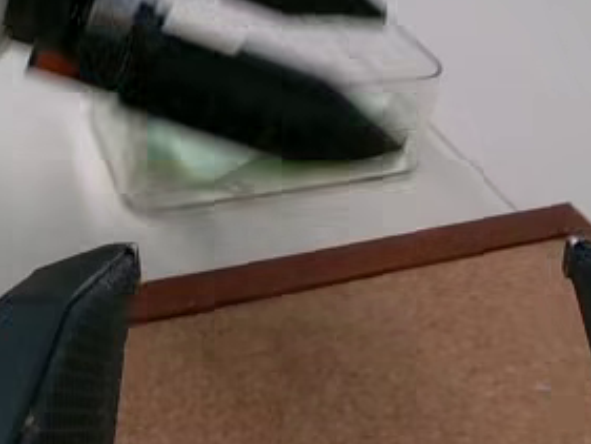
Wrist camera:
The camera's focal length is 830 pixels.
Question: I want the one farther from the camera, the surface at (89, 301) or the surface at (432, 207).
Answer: surface at (432, 207)

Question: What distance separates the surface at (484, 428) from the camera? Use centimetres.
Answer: 27.7

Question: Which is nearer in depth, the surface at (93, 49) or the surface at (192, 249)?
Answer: surface at (93, 49)

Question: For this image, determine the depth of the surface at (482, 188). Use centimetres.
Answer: 40.7

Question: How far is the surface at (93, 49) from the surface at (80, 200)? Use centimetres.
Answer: 17.1

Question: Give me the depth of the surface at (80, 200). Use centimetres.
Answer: 35.4

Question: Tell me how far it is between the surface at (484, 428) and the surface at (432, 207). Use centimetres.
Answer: 13.4

